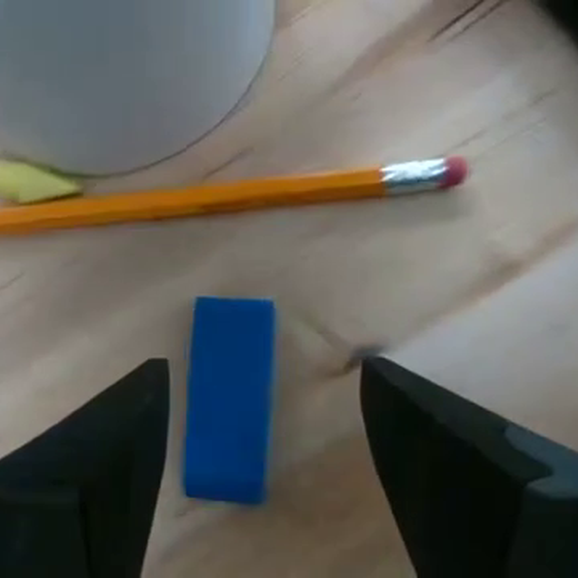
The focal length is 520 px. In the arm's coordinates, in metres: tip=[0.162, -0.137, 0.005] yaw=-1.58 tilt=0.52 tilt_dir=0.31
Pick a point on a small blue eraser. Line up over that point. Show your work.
Small blue eraser: at (232, 398)
Where the gripper would land: (277, 374)
Offset right in the picture ≈ -0.011 m
Offset up in the picture ≈ -0.005 m
Picture right, in the arm's axes = (cos(yaw), sin(yaw)) = (cos(-1.58), sin(-1.58)) = (-0.009, -1.000)
Picture up, in the arm's axes = (-sin(yaw), cos(yaw)) = (1.000, -0.009)
Move = offset right × picture right + offset up × picture up = -0.011 × (-0.009, -1.000) + (-0.005) × (1.000, -0.009) = (-0.005, 0.011) m
New position = tip + move = (0.162, -0.137) + (-0.005, 0.011) = (0.157, -0.126) m
Length of the move = √((-0.005)² + 0.011²) = 0.012 m
Lined up to begin with (within 0.02 m)? 0.012 < 0.02, so yes
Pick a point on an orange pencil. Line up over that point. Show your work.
Orange pencil: at (132, 203)
Where the gripper would land: (277, 374)
Offset right in the picture ≈ -0.037 m
Offset up in the picture ≈ 0.044 m
Picture right, in the arm's axes = (cos(yaw), sin(yaw)) = (cos(-1.58), sin(-1.58)) = (-0.009, -1.000)
Picture up, in the arm's axes = (-sin(yaw), cos(yaw)) = (1.000, -0.009)
Move = offset right × picture right + offset up × picture up = -0.037 × (-0.009, -1.000) + 0.044 × (1.000, -0.009) = (0.044, 0.037) m
New position = tip + move = (0.162, -0.137) + (0.044, 0.037) = (0.206, -0.100) m
Length of the move = √(0.044² + 0.037²) = 0.057 m
Lined up to begin with (within 0.02 m)? 0.057 ≥ 0.02, so no
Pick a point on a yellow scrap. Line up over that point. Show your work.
Yellow scrap: at (32, 182)
Where the gripper would land: (277, 374)
Offset right in the picture ≈ -0.065 m
Offset up in the picture ≈ 0.050 m
Picture right, in the arm's axes = (cos(yaw), sin(yaw)) = (cos(-1.58), sin(-1.58)) = (-0.009, -1.000)
Picture up, in the arm's axes = (-sin(yaw), cos(yaw)) = (1.000, -0.009)
Move = offset right × picture right + offset up × picture up = -0.065 × (-0.009, -1.000) + 0.050 × (1.000, -0.009) = (0.051, 0.065) m
New position = tip + move = (0.162, -0.137) + (0.051, 0.065) = (0.213, -0.072) m
Length of the move = √(0.051² + 0.065²) = 0.083 m
Lined up to begin with (within 0.02 m)? 0.083 ≥ 0.02, so no
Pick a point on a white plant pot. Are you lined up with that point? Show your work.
White plant pot: at (53, 65)
Where the gripper would land: (277, 374)
Offset right in the picture ≈ -0.037 m
Offset up in the picture ≈ 0.055 m
Picture right, in the arm's axes = (cos(yaw), sin(yaw)) = (cos(-1.58), sin(-1.58)) = (-0.009, -1.000)
Picture up, in the arm's axes = (-sin(yaw), cos(yaw)) = (1.000, -0.009)
Move = offset right × picture right + offset up × picture up = -0.037 × (-0.009, -1.000) + 0.055 × (1.000, -0.009) = (0.055, 0.037) m
New position = tip + move = (0.162, -0.137) + (0.055, 0.037) = (0.217, -0.100) m
Length of the move = √(0.055² + 0.037²) = 0.066 m
Lined up (within 0.02 m)? 0.066 ≥ 0.02, so no
